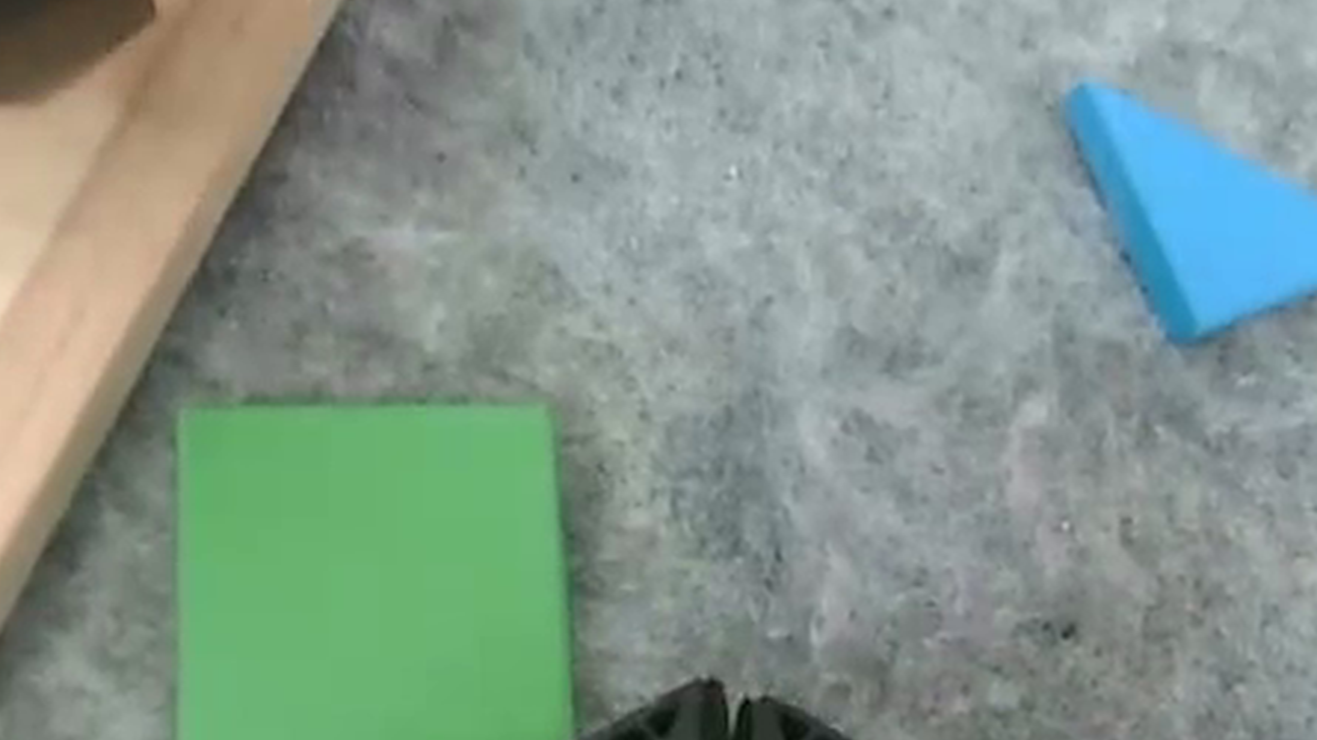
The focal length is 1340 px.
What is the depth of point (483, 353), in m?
0.151
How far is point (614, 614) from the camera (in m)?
0.149
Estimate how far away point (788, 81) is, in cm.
16.7
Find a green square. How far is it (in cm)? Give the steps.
Pixel: (368, 578)
Edges: (176, 594), (566, 594)
Apparent size = 566 − 176 = 390 px
Actual size ≈ 3.7 cm
Depth = focal length × actual size ÷ apparent size = 1340 × 3.7 ÷ 390 = 12.7 cm
